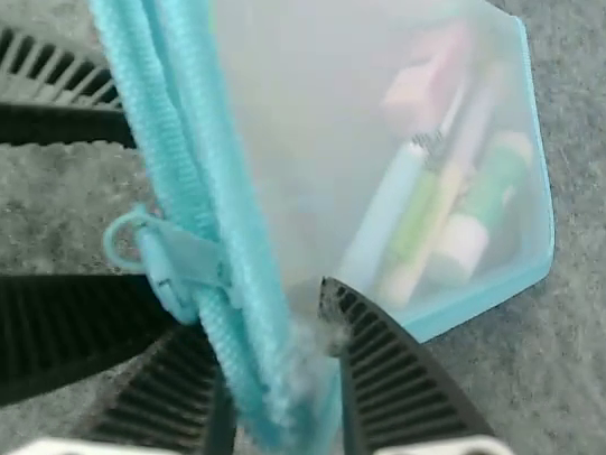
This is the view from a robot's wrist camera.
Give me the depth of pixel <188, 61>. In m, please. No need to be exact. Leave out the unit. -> 0.09
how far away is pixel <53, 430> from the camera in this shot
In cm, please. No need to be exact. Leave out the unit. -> 19
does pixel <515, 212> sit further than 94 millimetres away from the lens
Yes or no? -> yes
